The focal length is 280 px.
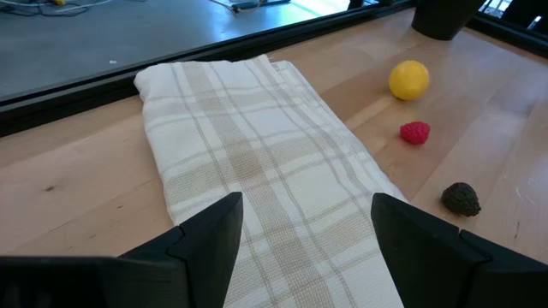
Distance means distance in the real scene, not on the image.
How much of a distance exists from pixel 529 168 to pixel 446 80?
16.7cm

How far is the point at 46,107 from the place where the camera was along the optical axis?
0.227 m

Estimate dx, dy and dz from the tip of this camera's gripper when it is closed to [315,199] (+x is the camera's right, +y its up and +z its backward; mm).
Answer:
(20, -14, -106)

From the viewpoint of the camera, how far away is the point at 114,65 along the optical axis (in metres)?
1.633

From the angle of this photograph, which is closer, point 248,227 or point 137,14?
point 248,227

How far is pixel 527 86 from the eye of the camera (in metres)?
0.430

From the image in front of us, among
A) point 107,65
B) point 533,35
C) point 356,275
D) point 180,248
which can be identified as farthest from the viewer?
point 107,65

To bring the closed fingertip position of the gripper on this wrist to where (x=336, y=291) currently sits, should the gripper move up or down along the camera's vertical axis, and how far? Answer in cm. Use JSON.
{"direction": "down", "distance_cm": 6.3}

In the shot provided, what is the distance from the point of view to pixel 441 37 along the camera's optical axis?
0.505 m

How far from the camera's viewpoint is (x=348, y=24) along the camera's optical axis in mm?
481

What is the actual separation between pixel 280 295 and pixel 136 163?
15.0 centimetres

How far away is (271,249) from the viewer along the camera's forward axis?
18.0cm

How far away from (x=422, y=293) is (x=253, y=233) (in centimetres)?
12.7

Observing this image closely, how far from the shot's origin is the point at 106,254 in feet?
0.560

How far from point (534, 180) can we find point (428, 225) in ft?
0.990

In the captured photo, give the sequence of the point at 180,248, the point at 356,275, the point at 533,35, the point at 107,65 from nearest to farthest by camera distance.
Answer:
the point at 180,248 < the point at 356,275 < the point at 533,35 < the point at 107,65

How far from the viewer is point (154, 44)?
1877 millimetres

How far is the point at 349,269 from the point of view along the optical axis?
0.588 ft

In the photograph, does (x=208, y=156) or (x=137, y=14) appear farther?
(x=137, y=14)

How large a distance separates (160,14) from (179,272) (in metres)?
2.643

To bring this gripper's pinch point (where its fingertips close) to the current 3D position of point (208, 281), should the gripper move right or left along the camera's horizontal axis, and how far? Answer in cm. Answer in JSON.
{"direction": "left", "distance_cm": 2.8}

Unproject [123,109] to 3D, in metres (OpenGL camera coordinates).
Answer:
(-0.145, 0.044, -0.262)

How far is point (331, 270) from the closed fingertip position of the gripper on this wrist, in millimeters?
89

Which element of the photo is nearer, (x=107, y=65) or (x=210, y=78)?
(x=210, y=78)

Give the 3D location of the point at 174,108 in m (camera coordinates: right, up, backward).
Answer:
(-0.088, 0.042, -0.237)

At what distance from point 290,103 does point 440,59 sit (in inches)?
13.10

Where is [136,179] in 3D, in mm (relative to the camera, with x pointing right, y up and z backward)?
(-107, -17, -212)
